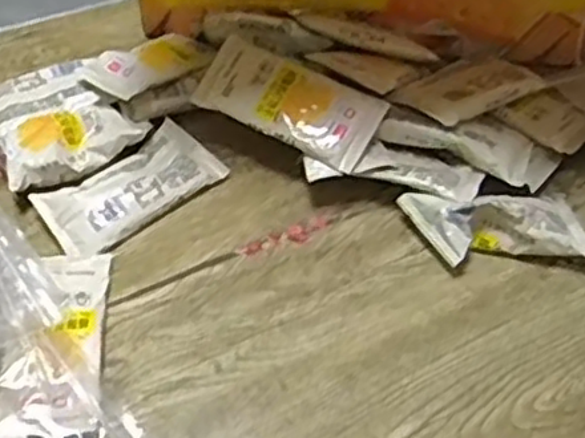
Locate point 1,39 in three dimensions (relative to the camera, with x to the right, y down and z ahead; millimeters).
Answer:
(-264, -164, 742)

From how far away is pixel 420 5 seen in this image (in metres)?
0.694

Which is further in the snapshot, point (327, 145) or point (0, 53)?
point (0, 53)

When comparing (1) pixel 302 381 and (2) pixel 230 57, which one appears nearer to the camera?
(1) pixel 302 381

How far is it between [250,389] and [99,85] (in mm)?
279

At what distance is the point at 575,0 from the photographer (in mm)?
676

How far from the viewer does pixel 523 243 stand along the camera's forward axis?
22.94 inches

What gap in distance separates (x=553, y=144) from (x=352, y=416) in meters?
0.280

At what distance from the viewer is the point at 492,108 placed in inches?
25.48

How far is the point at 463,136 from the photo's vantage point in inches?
24.18

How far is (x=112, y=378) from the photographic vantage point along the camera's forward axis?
522mm

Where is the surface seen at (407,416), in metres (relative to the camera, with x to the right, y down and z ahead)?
(0.072, 0.123, 0.511)

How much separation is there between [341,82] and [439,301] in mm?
186

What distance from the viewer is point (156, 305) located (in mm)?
559

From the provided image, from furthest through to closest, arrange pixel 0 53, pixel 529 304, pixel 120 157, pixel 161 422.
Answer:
pixel 0 53 → pixel 120 157 → pixel 529 304 → pixel 161 422

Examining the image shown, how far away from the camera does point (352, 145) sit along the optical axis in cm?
60.6

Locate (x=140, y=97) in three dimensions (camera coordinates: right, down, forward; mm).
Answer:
(-122, -97, 653)

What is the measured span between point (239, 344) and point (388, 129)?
8.04 inches

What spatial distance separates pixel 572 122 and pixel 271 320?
0.957ft

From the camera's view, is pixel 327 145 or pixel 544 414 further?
pixel 327 145

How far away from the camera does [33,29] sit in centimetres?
74.2

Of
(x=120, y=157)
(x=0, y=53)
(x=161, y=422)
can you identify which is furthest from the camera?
(x=0, y=53)

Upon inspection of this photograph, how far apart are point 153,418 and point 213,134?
0.842ft
